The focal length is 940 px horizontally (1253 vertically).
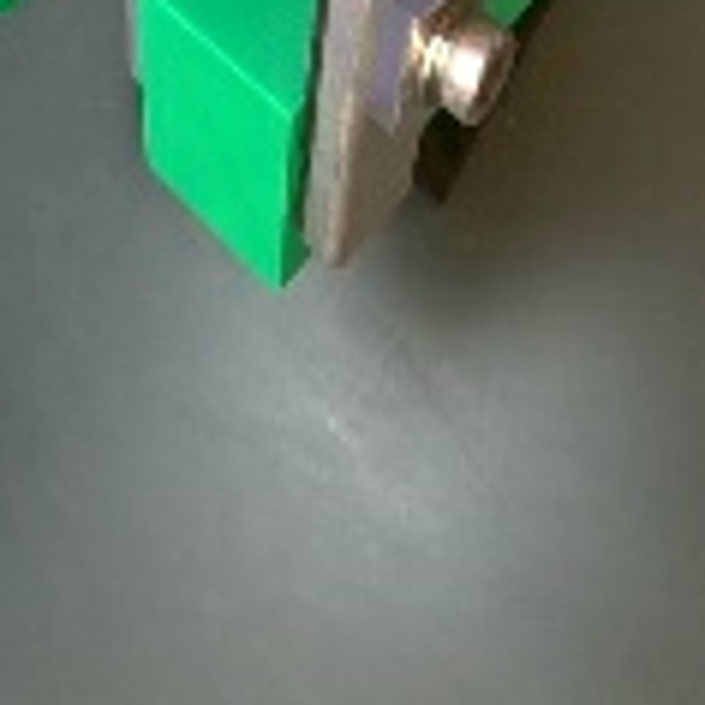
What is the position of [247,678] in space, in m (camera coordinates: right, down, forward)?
(-0.027, 0.062, 0.240)

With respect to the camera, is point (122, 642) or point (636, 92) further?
point (122, 642)

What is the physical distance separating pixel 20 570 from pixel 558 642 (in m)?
0.143

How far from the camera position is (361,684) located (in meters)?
0.235

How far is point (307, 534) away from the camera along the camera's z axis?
0.783 feet

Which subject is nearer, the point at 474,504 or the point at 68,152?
the point at 474,504

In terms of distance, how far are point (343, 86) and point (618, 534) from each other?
0.433 feet

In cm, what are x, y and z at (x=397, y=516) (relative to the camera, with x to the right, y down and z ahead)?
(1.0, 3.0, 23.4)

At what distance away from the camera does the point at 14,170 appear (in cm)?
26.1

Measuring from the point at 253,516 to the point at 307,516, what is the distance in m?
0.014

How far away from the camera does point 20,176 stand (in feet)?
0.854

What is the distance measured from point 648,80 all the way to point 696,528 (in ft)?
0.251

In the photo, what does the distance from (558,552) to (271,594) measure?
0.070m

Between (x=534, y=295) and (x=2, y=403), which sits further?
(x=2, y=403)

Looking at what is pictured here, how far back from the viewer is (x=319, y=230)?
0.138 m

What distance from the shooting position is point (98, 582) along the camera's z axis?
25.0 cm

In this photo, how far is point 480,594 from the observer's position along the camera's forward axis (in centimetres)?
23.0

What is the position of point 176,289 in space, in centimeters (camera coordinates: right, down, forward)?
(-4.8, -1.3, 24.9)

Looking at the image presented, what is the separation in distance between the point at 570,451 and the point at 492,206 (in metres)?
0.047

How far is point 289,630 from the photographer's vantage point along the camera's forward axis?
239 mm

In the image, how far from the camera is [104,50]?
0.841 feet
